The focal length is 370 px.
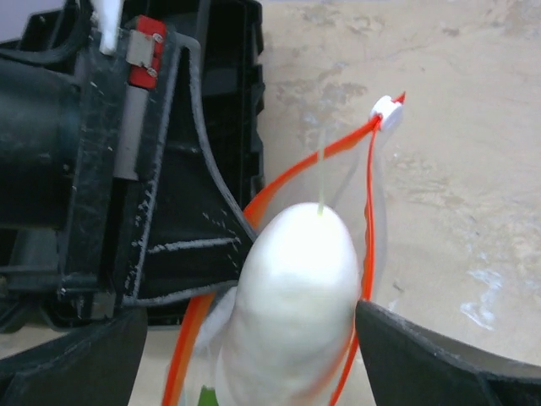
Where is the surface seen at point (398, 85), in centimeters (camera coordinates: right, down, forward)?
(17.3, -15.8, 50.3)

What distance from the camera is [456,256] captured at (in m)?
0.39

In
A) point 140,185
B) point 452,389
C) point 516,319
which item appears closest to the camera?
point 452,389

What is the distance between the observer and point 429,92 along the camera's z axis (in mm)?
489

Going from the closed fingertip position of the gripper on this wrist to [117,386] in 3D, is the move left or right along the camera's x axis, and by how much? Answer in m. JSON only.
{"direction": "left", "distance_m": 0.038}

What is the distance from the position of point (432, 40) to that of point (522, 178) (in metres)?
0.23

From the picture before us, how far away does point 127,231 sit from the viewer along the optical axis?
0.13m

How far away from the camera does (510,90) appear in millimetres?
467

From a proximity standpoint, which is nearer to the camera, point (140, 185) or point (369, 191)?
point (140, 185)

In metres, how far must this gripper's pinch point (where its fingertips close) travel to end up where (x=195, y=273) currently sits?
0.03

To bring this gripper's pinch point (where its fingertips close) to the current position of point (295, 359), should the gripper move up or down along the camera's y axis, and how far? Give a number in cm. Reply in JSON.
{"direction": "down", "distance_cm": 2.4}

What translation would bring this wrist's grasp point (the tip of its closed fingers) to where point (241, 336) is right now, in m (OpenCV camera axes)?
(-0.004, 0.017, 0.006)

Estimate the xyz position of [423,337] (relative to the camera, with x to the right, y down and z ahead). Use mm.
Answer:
(41, 36, 100)

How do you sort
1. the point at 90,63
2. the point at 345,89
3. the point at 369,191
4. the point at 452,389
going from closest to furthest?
the point at 452,389, the point at 90,63, the point at 369,191, the point at 345,89

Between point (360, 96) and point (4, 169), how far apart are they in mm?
470

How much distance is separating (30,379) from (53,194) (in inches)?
2.57

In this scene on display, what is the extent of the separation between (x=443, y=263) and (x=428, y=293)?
0.04 m

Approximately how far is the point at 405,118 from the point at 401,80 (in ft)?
0.21

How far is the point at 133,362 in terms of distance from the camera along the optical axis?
0.400ft

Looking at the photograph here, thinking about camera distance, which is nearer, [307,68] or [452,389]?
[452,389]

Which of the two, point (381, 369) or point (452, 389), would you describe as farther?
point (381, 369)

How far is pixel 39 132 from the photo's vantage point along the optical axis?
0.11 metres

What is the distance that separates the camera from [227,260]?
6.75 inches

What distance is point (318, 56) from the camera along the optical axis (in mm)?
553

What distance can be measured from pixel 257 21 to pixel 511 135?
33.4cm

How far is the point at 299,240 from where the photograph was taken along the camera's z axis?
0.462ft

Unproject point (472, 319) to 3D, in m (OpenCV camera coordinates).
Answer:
(0.198, 0.115, 0.365)
